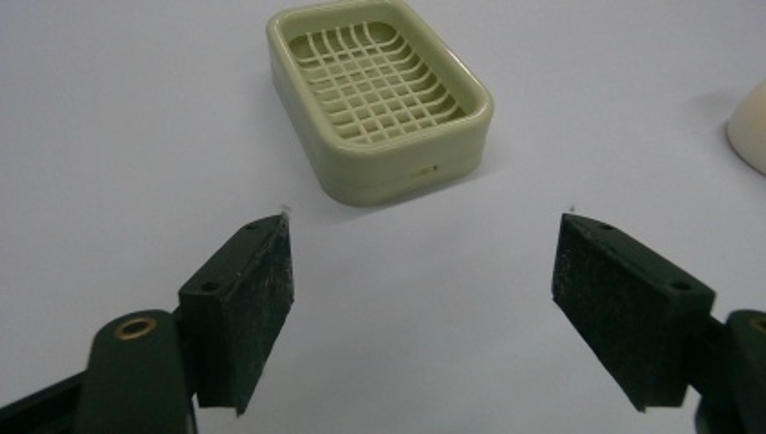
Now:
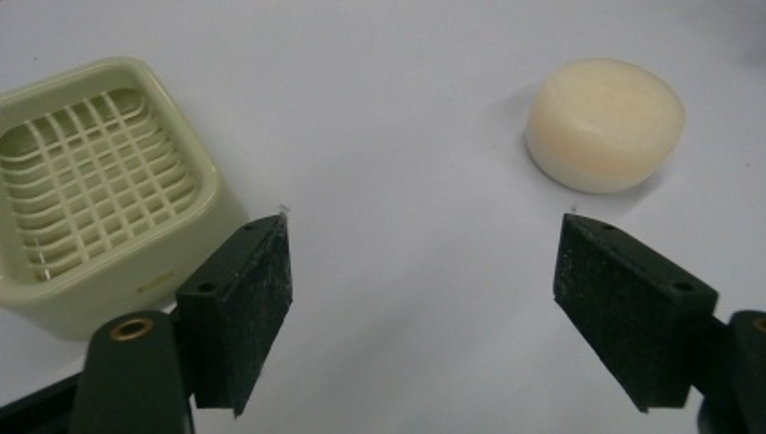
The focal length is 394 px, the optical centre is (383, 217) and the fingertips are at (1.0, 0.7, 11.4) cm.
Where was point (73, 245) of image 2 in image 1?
[357, 130]
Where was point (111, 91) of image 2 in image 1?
[369, 22]
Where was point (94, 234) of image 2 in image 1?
[373, 125]
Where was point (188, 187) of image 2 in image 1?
[444, 106]
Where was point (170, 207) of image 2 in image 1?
[431, 118]
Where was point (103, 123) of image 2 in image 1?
[363, 47]
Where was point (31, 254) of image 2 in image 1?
[332, 127]
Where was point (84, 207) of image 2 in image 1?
[360, 104]
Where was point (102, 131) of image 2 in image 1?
[363, 52]
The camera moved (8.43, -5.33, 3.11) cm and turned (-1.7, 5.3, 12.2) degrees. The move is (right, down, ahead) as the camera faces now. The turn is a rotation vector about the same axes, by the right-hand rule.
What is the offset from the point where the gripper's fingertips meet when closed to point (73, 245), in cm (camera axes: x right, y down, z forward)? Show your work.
Match in image 1: (357, 130)
Lens distortion: small
Without the rotation = (357, 130) rotated by (1.7, -5.3, -12.2) degrees = (301, 128)
Shift in x = 301 − 73 = 228 px
Pixels from centre = 301 − 383 = -82 px
Depth = (focal length × move right − pixels from centre × move ahead) / shift = (394 × 8.43 − (-82) × 3.11) / 228 = (3321.42 − (-255.02)) / 228 = 3576.44 / 228 = 15.7 cm
Right of the camera = (x − centre x) × depth / focal length = (73 − 383) × 15.7 / 394 = -12.4 cm
Down from the camera = (y − centre y) × depth / focal length = (245 − 217) × 15.7 / 394 = 1.1 cm
From the fingertips = (right, down, depth) − fingertips = (-12.4, 1.1, 15.7) − (1.0, 0.7, 11.4) = (-13.4, 0.4, 4.3) cm
Between the fingers? no
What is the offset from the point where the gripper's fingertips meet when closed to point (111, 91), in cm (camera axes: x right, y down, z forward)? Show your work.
Match in image 1: (369, 22)
Lens distortion: small
Without the rotation = (369, 22) rotated by (1.7, -5.3, -12.2) degrees = (289, 16)
Shift in x = 289 − 111 = 178 px
Pixels from centre = 289 − 383 = -94 px
Depth = (focal length × move right − pixels from centre × move ahead) / shift = (394 × 8.43 − (-94) × 3.11) / 178 = (3321.42 − (-292.34)) / 178 = 3613.76 / 178 = 20.3 cm
Right of the camera ≈ -14.2 cm
Down from the camera ≈ -6.6 cm
From the fingertips = (right, down, depth) − fingertips = (-14.2, -6.6, 20.3) − (1.0, 0.7, 11.4) = (-15.2, -7.3, 8.9) cm
Between the fingers? no
